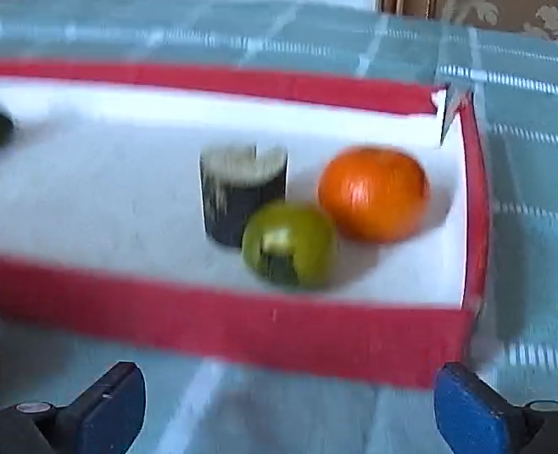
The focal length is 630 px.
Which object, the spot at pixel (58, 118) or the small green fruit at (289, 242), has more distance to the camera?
the spot at pixel (58, 118)
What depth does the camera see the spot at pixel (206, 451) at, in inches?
approx. 6.8 in
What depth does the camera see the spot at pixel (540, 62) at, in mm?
approx. 515 mm
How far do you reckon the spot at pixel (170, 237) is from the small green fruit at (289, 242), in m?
approx. 0.068 m
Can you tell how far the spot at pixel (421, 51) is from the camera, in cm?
approx. 51.8 cm
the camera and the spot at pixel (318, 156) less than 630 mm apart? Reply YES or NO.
YES
